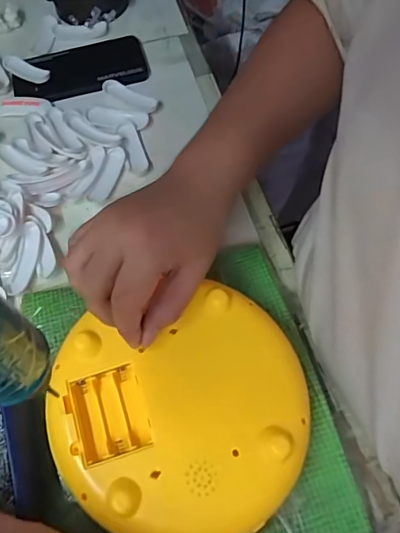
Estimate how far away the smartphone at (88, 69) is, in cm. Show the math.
Edges: (11, 86), (146, 56)
Real span across the line of sight ≈ 16.4 cm
Span in the image = √((146 - 11)² + (86 - 56)²) = 138 px
Focal length ≈ 460 px
Depth = focal length × real span / span in the image = 460 × 16.4 / 138 = 54.7 cm
